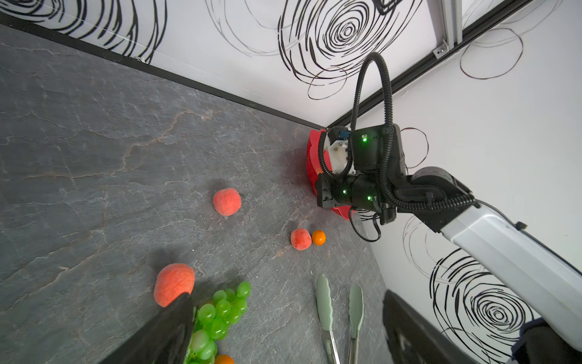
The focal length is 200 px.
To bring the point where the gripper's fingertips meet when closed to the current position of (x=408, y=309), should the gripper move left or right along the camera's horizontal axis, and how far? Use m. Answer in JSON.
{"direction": "right", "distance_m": 0.047}

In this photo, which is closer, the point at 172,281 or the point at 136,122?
the point at 172,281

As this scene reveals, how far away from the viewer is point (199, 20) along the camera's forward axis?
13.34 inches

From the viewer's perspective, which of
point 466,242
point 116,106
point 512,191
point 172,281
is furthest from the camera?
point 512,191

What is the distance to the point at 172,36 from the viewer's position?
346 millimetres

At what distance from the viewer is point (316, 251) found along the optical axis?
18.64 inches

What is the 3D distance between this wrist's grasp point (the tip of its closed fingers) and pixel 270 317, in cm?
28.4

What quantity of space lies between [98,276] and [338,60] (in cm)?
59.4

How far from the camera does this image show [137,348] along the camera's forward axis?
0.207 ft

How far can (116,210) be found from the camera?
0.241 metres

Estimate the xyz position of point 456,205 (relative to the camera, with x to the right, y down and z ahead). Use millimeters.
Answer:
(201, 24, 244)

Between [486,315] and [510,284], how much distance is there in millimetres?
478

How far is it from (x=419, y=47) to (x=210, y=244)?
0.704 m

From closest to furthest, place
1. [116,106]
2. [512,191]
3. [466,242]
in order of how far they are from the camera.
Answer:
[466,242]
[116,106]
[512,191]

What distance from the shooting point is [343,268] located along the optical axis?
0.525 meters

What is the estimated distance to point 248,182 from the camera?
0.401 meters

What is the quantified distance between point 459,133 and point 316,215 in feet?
1.546

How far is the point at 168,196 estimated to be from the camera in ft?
0.946

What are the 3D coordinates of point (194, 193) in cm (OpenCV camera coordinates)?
(-14.8, 1.2, 31.6)

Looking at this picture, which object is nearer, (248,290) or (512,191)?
(248,290)

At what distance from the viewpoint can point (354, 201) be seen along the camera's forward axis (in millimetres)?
346

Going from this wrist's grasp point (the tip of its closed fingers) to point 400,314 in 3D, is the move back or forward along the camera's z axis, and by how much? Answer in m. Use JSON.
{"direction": "back", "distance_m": 0.017}

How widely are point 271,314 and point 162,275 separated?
188mm

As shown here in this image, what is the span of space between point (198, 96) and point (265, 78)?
17.6 cm

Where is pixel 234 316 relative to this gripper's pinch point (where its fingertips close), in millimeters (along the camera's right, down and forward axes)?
(-68, 104, 162)

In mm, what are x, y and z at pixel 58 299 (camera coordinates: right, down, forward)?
(-213, 99, 187)

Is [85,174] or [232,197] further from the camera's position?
[232,197]
